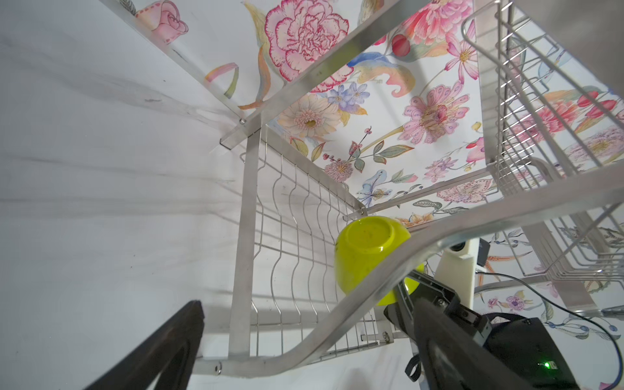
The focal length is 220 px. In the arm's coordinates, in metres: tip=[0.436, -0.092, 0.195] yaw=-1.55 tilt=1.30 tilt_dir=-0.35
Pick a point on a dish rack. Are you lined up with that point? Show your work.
Dish rack: at (310, 336)
Where the gripper would land if lowered vertically: (132, 345)
Offset right in the picture ≈ 0.047 m
Offset up in the picture ≈ -0.001 m
Picture right, in the arm's axes = (cos(yaw), sin(yaw)) = (cos(-1.55), sin(-1.55)) = (0.021, -1.000)
Picture up, in the arm's axes = (-sin(yaw), cos(yaw)) = (1.000, 0.021)
Move = offset right * picture right + offset up * picture up = 0.047 * (0.021, -1.000) + (-0.001) * (1.000, 0.021) = (0.000, -0.047) m
New position = tip + move = (0.436, -0.092) + (0.000, -0.047) = (0.436, -0.139) m
Distance to move = sqrt(0.000^2 + (-0.047)^2) = 0.047 m
Lined up (within 0.02 m)? 0.047 >= 0.02, so no
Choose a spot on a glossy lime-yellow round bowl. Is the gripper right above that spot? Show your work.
Glossy lime-yellow round bowl: at (369, 239)
Where the gripper would land if lowered vertically: (132, 345)
Offset right in the picture ≈ 0.154 m
Offset up in the picture ≈ 0.099 m
Picture right, in the arm's axes = (cos(yaw), sin(yaw)) = (cos(-1.55), sin(-1.55)) = (0.021, -1.000)
Picture up, in the arm's axes = (-sin(yaw), cos(yaw)) = (1.000, 0.021)
Move = offset right * picture right + offset up * picture up = 0.154 * (0.021, -1.000) + 0.099 * (1.000, 0.021) = (0.102, -0.152) m
New position = tip + move = (0.436, -0.092) + (0.102, -0.152) = (0.538, -0.244) m
Distance to move = sqrt(0.102^2 + (-0.152)^2) = 0.183 m
Lined up (within 0.02 m)? 0.183 >= 0.02, so no
